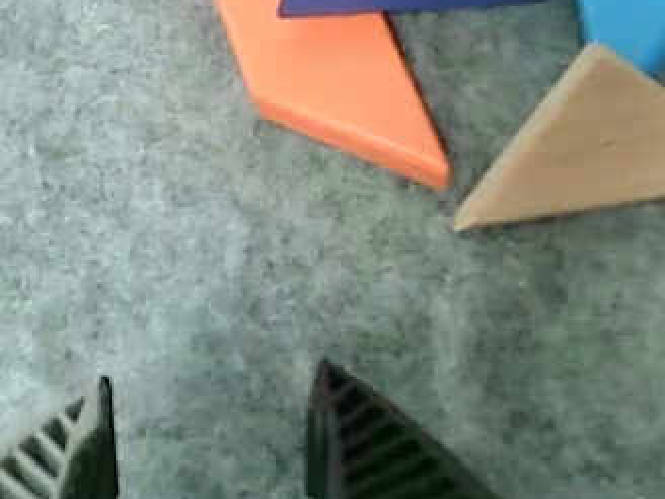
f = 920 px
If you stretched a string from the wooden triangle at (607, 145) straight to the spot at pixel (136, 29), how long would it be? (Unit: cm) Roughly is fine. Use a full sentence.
The wooden triangle at (607, 145) and the spot at pixel (136, 29) are 7 cm apart.
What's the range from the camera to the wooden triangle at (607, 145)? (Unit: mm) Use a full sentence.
From the viewpoint of this photo, the wooden triangle at (607, 145) is 140 mm away.
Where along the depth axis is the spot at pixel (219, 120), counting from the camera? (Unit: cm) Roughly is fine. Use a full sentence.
In camera coordinates, the spot at pixel (219, 120) has a depth of 15 cm.
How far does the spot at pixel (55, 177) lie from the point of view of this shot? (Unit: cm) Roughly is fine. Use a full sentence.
In this image, the depth of the spot at pixel (55, 177) is roughly 14 cm.
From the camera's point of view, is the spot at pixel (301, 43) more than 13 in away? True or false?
false
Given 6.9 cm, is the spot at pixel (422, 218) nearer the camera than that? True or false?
false
